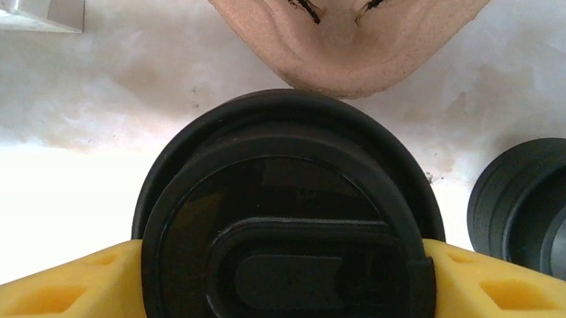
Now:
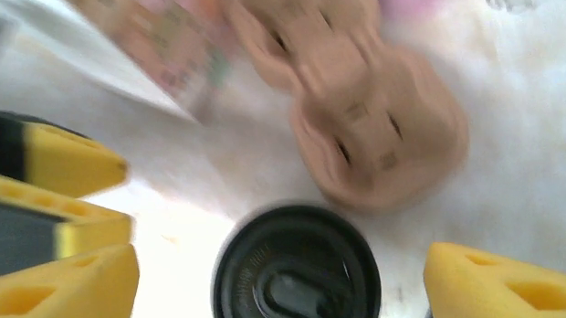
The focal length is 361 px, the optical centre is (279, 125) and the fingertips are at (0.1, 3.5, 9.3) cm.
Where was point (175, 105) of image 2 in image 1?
[14, 15]
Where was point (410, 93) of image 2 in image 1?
out of view
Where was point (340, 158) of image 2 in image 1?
[299, 15]
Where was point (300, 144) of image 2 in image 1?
[225, 11]
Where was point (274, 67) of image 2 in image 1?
out of view
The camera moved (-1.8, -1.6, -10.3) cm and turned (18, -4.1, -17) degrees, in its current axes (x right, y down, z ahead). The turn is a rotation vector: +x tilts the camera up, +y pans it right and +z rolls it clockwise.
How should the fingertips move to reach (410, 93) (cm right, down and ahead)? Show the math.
In image 1: out of view, so can't triangulate
Depth by eye ≈ 24.8 cm
Right of the camera = (x − centre x) × depth / focal length = (410 − 279) × 24.8 / 361 = 9.0 cm
Down from the camera = (y − centre y) × depth / focal length = (93 − 125) × 24.8 / 361 = -2.2 cm
From the fingertips = (right, down, depth) − fingertips = (9.0, -2.2, 24.8) − (0.1, 3.5, 9.3) = (8.9, -5.7, 15.5) cm
Between the fingers? no
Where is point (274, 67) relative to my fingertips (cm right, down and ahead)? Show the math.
In image 1: out of view, so can't triangulate
Depth by eye ≈ 25.6 cm
Right of the camera = (x − centre x) × depth / focal length = (274 − 279) × 25.6 / 361 = -0.4 cm
Down from the camera = (y − centre y) × depth / focal length = (67 − 125) × 25.6 / 361 = -4.1 cm
From the fingertips = (right, down, depth) − fingertips = (-0.4, -4.1, 25.6) − (0.1, 3.5, 9.3) = (-0.5, -7.6, 16.3) cm
Between the fingers? no
